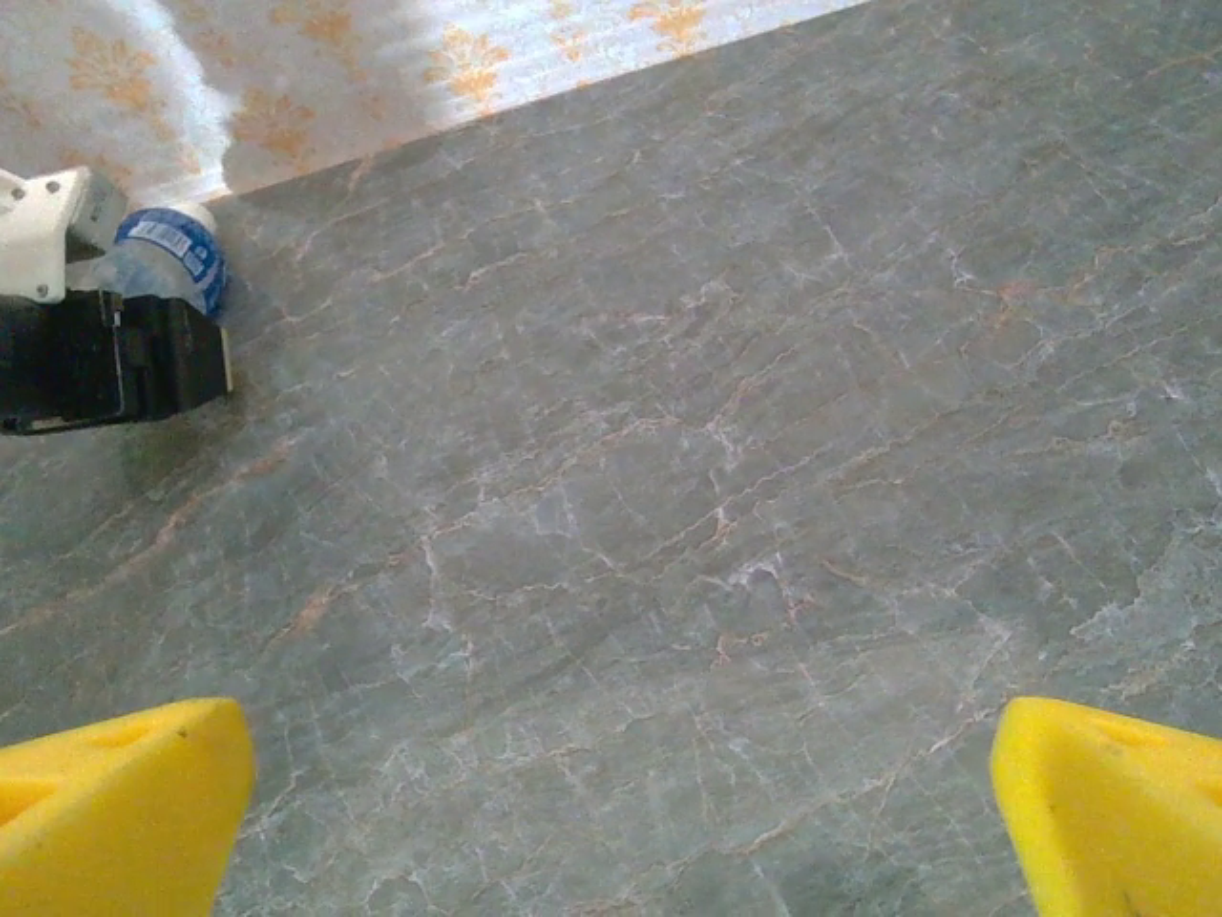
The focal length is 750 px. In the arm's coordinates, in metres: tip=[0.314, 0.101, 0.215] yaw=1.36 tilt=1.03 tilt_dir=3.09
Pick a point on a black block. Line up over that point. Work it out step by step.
Black block: pixel (115, 352)
Going straight down, the gripper lands at: (770, 848)
Offset right in the image: about -0.272 m
Offset up in the image: about 0.202 m
Image right, in the arm's axes = (cos(yaw), sin(yaw)) = (cos(1.36), sin(1.36)) = (0.209, 0.978)
Image up, in the arm's axes = (-sin(yaw), cos(yaw)) = (-0.978, 0.209)
Move = offset right * image right + offset up * image up = -0.272 * (0.209, 0.978) + 0.202 * (-0.978, 0.209) = (-0.254, -0.224) m
New position = tip + move = (0.314, 0.101) + (-0.254, -0.224) = (0.060, -0.123) m
Length of the move = sqrt((-0.254)^2 + (-0.224)^2) = 0.339 m
Lined up before the move (within 0.02 m)? 0.339 >= 0.02, so no
